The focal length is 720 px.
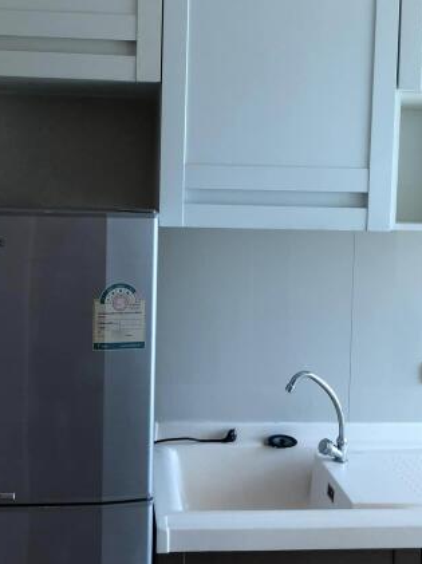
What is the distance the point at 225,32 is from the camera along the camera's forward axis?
5.36 feet

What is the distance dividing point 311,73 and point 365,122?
0.17 metres

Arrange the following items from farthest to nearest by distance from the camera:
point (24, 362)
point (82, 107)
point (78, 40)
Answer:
point (82, 107) → point (78, 40) → point (24, 362)

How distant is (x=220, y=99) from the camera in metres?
1.65

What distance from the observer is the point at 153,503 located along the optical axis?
1.54m

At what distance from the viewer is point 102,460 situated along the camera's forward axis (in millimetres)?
1414

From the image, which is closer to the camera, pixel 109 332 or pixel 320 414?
pixel 109 332

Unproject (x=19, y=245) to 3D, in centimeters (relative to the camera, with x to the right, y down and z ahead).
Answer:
(-36, -7, 135)

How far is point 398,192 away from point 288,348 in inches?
21.6

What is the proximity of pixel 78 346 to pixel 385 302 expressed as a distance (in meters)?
1.05

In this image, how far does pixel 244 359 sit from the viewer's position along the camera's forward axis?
2.08 meters

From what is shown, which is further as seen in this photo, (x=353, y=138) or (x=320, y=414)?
(x=320, y=414)

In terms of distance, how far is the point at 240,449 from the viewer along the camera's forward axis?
2.04 m

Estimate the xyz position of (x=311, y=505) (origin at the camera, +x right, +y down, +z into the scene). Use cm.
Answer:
(27, 60, 198)

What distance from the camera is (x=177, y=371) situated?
2062 mm

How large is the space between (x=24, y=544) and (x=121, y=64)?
3.40 ft

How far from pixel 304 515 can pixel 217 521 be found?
7.4 inches

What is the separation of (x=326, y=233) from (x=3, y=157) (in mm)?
931

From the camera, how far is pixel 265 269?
206cm

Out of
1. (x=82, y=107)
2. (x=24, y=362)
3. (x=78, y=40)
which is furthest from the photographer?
(x=82, y=107)

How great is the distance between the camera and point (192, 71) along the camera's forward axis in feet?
5.38

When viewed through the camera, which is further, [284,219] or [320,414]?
[320,414]

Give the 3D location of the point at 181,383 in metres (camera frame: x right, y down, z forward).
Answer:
(-0.08, 0.29, 2.07)
